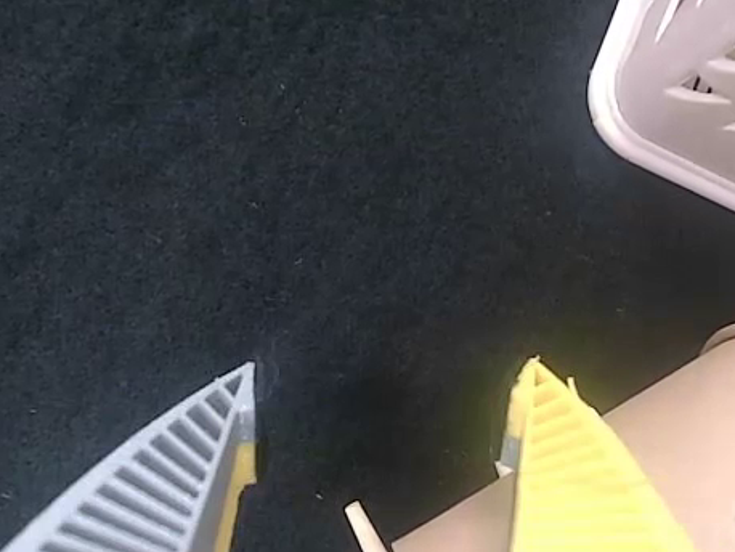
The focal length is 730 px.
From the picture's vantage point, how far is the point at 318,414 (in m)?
0.172

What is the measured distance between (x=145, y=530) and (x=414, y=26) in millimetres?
147

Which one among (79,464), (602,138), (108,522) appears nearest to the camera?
(108,522)

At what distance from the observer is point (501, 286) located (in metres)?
0.184

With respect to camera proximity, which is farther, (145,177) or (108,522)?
(145,177)

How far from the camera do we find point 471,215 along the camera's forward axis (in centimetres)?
18.5

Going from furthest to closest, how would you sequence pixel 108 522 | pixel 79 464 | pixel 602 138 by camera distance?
pixel 602 138, pixel 79 464, pixel 108 522

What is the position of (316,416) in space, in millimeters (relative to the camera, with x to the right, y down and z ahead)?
(-12, 33, 172)

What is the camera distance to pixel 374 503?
171mm

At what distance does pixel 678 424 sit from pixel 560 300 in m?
0.058

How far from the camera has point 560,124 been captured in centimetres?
19.3

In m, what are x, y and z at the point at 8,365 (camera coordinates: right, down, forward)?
(-0.081, 0.020, 0.162)

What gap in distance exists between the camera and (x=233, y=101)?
17.9cm

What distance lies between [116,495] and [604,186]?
0.482 feet

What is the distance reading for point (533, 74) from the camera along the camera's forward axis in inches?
7.64

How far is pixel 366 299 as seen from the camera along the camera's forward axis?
0.583 feet

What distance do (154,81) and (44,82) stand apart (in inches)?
1.01

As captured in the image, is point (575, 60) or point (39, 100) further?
point (575, 60)

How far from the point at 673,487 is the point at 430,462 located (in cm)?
6.3

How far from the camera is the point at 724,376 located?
13.6cm

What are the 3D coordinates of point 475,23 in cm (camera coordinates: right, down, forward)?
(2.8, -6.6, 19.4)

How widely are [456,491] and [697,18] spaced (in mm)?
118

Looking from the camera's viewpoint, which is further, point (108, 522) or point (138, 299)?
point (138, 299)
